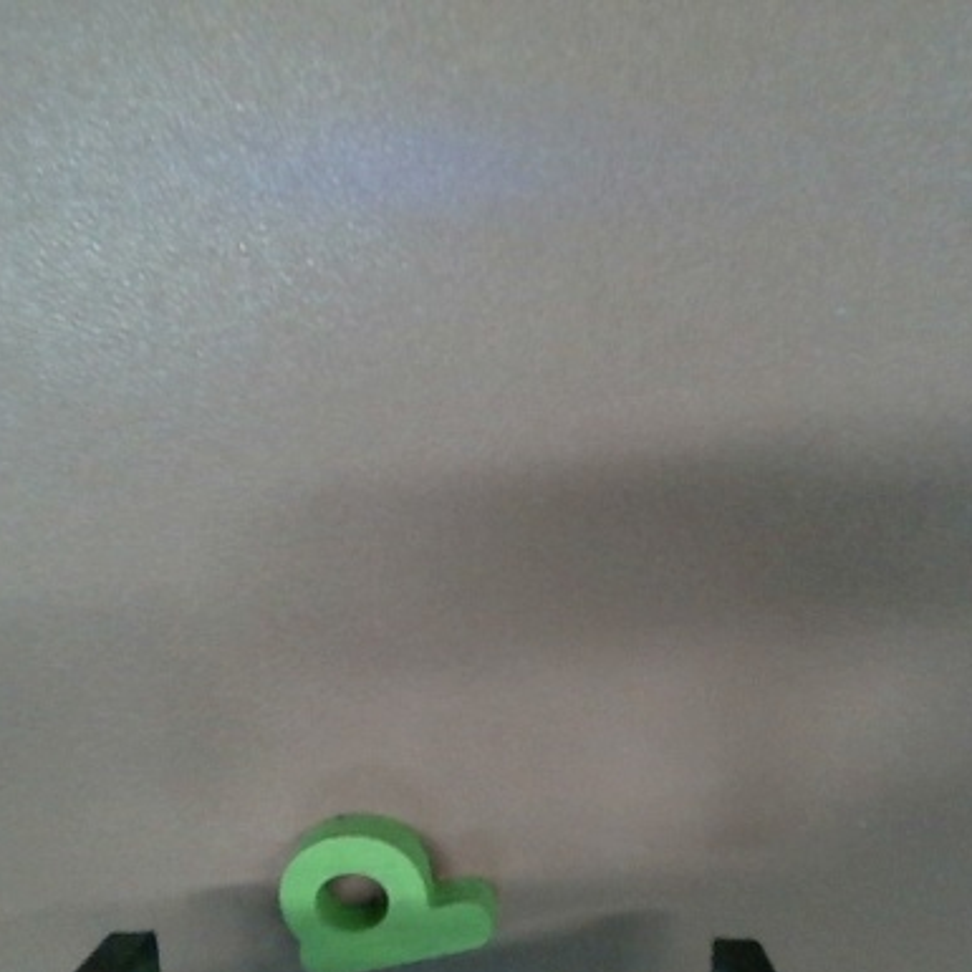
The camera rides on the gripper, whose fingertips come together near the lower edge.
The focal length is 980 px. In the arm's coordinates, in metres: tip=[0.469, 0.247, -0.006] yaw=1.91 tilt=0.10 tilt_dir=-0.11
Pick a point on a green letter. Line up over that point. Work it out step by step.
Green letter: pixel (369, 897)
Where the gripper would land: (446, 956)
Gap right in the image ≈ -0.012 m
Gap up in the image ≈ 0.012 m
Image right, in the arm's axes = (cos(yaw), sin(yaw)) = (cos(1.91), sin(1.91)) = (-0.333, 0.943)
Image up, in the arm's axes = (-sin(yaw), cos(yaw)) = (-0.943, -0.333)
Move = gap right · image right + gap up · image up = -0.012 · (-0.333, 0.943) + 0.012 · (-0.943, -0.333) = (-0.007, -0.015) m
Target = tip + move = (0.469, 0.247) + (-0.007, -0.015) = (0.462, 0.232) m
Length of the move = √((-0.007)² + (-0.015)²) = 0.017 m
Lined up already (within 0.02 m)? 0.017 < 0.02, so yes
